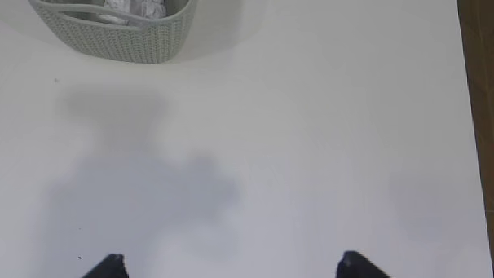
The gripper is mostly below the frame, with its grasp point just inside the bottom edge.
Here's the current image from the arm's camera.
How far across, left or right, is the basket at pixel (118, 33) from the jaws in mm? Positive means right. -93
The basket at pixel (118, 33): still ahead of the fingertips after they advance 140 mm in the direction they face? Yes
